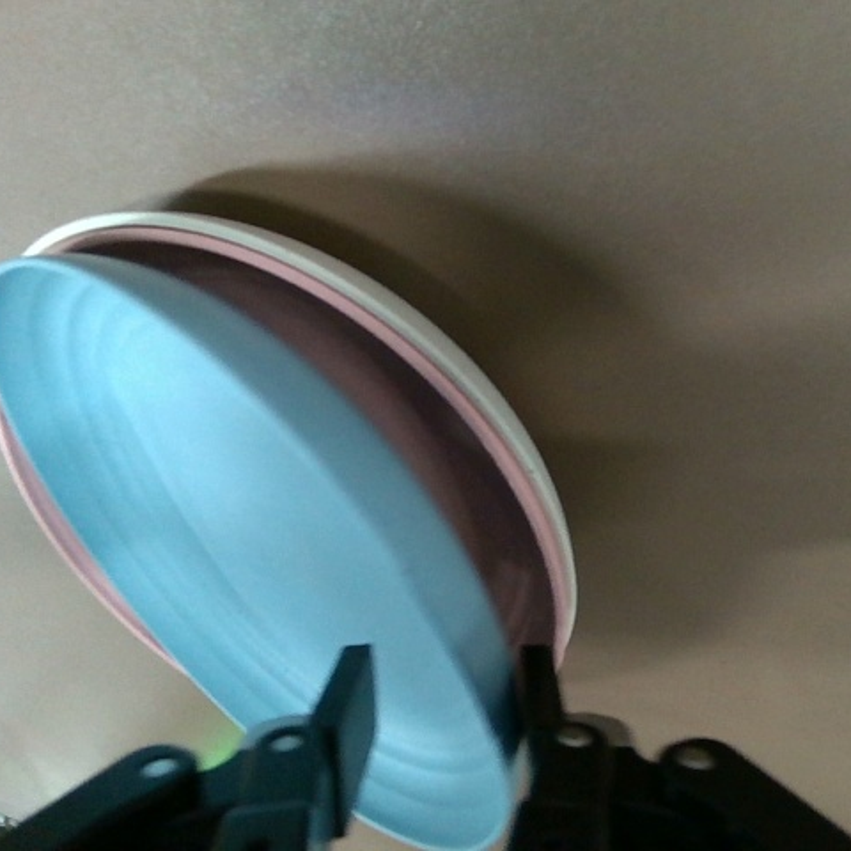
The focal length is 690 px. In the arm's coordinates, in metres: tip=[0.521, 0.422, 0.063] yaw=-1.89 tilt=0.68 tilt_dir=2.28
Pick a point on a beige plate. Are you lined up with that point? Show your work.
Beige plate: pixel (284, 254)
Where the gripper would land if it went straight down: (491, 586)
Error right in the picture ≈ -0.048 m
Error up in the picture ≈ 0.086 m
Picture right, in the arm's axes = (cos(yaw), sin(yaw)) = (cos(-1.89), sin(-1.89)) = (-0.314, -0.949)
Picture up, in the arm's axes = (-sin(yaw), cos(yaw)) = (0.949, -0.314)
Move = error right · picture right + error up · picture up = -0.048 · (-0.314, -0.949) + 0.086 · (0.949, -0.314) = (0.097, 0.019) m
Goal = tip + move = (0.521, 0.422) + (0.097, 0.019) = (0.618, 0.441) m
Distance to move = √(0.097² + 0.019²) = 0.099 m
Lined up (within 0.02 m)? 0.099 ≥ 0.02, so no
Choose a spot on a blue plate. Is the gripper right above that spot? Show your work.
Blue plate: pixel (224, 499)
Where the gripper would land if it went straight down: (491, 586)
Error right in the picture ≈ -0.091 m
Error up in the picture ≈ -0.003 m
Picture right, in the arm's axes = (cos(yaw), sin(yaw)) = (cos(-1.89), sin(-1.89)) = (-0.314, -0.949)
Picture up, in the arm's axes = (-sin(yaw), cos(yaw)) = (0.949, -0.314)
Move = error right · picture right + error up · picture up = -0.091 · (-0.314, -0.949) + (-0.003) · (0.949, -0.314) = (0.026, 0.087) m
Goal = tip + move = (0.521, 0.422) + (0.026, 0.087) = (0.547, 0.509) m
Distance to move = √(0.026² + 0.087²) = 0.091 m
Lined up (within 0.02 m)? 0.091 ≥ 0.02, so no
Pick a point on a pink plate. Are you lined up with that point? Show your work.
Pink plate: pixel (385, 367)
Where the gripper would land if it went straight down: (491, 586)
Error right in the picture ≈ -0.030 m
Error up in the picture ≈ 0.056 m
Picture right, in the arm's axes = (cos(yaw), sin(yaw)) = (cos(-1.89), sin(-1.89)) = (-0.314, -0.949)
Picture up, in the arm's axes = (-sin(yaw), cos(yaw)) = (0.949, -0.314)
Move = error right · picture right + error up · picture up = -0.030 · (-0.314, -0.949) + 0.056 · (0.949, -0.314) = (0.063, 0.011) m
Goal = tip + move = (0.521, 0.422) + (0.063, 0.011) = (0.584, 0.433) m
Distance to move = √(0.063² + 0.011²) = 0.064 m
Lined up (within 0.02 m)? 0.064 ≥ 0.02, so no
